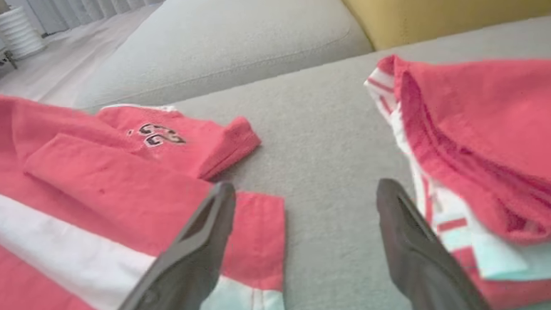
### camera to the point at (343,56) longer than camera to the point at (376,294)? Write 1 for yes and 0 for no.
1

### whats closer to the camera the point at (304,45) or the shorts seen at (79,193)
The shorts seen at (79,193), by the look of it.

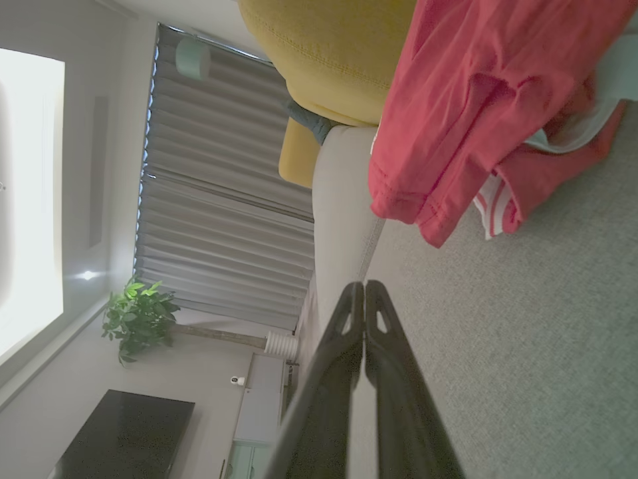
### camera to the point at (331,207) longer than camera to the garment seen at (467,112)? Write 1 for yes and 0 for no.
1

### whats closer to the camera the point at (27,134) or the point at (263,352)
The point at (27,134), by the look of it.

